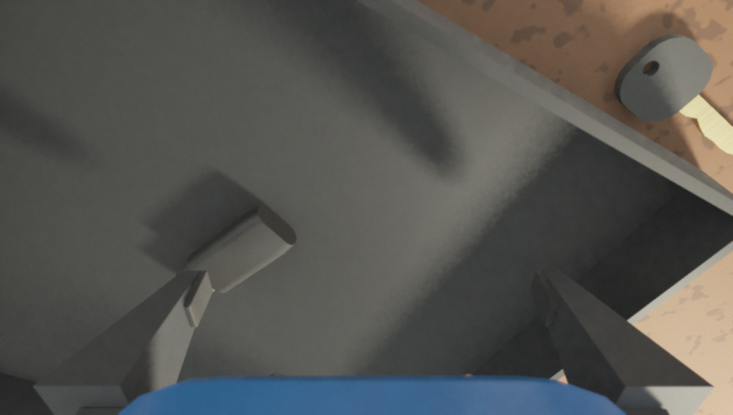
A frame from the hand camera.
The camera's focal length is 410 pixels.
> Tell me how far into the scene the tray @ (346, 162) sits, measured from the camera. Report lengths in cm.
It's roughly 12.6 centimeters from the lens.
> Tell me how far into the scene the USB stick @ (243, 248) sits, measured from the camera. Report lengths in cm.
It's roughly 13.4 centimeters from the lens.
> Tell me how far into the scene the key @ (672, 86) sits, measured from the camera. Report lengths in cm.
It's roughly 11.0 centimeters from the lens.
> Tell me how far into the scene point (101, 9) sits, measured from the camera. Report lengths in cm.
It's roughly 10.4 centimeters from the lens.
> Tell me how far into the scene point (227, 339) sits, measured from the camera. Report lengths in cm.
It's roughly 17.5 centimeters from the lens.
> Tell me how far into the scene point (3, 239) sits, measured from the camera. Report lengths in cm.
It's roughly 14.7 centimeters from the lens.
